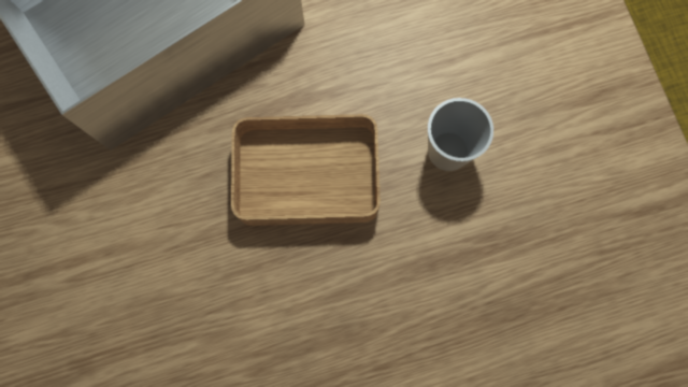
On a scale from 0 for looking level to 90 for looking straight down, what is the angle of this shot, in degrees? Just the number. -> 78
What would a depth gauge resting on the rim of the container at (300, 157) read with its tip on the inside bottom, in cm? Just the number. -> 3.6
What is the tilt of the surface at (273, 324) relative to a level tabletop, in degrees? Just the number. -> 0
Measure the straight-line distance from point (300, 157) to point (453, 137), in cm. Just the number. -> 17.1
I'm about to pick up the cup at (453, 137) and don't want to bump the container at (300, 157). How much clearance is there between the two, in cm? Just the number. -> 5.2
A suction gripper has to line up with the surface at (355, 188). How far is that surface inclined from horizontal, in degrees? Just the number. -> 0
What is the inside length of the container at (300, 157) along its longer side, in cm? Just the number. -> 14.8
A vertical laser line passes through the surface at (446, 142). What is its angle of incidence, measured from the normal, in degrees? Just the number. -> 0
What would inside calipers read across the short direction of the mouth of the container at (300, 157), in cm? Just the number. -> 10.4
